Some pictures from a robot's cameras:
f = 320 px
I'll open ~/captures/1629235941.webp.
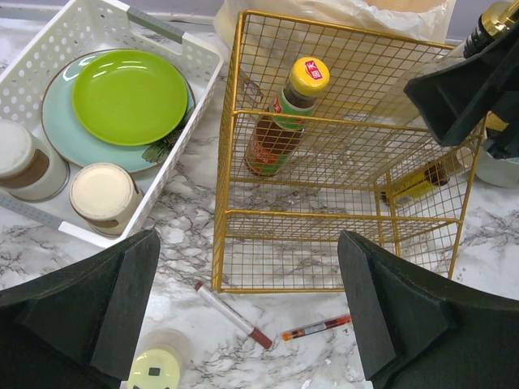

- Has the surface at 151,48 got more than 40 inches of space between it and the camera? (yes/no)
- No
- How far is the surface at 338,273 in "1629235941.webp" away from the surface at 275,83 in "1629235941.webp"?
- Estimated: 10.8 inches.
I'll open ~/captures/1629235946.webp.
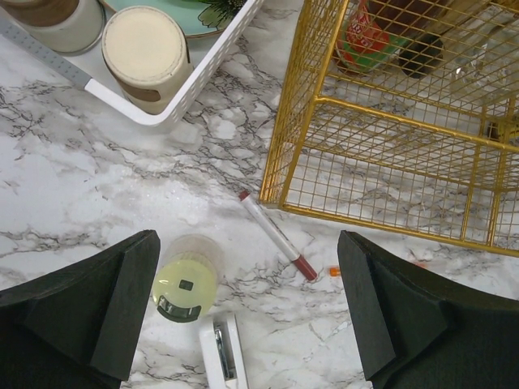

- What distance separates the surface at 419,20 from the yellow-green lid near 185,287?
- Best guess: 10.2 inches.
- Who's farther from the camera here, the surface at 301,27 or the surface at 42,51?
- I think the surface at 301,27.
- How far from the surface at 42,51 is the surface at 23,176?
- approx 5.3 inches
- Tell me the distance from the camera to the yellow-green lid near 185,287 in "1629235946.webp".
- About 9.1 inches.
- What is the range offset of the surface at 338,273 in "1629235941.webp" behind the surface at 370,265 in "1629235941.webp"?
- Around 13.8 inches deeper.
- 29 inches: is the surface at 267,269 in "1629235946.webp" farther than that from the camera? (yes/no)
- No
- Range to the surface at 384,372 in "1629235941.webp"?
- Close to 3.7 inches.
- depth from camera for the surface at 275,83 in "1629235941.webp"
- It's 13.9 inches away.
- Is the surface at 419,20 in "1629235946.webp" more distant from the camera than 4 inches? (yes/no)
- Yes
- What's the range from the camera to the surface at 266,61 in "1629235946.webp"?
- Depth: 13.9 inches.
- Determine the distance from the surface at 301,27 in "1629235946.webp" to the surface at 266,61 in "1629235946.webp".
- 2.1 inches
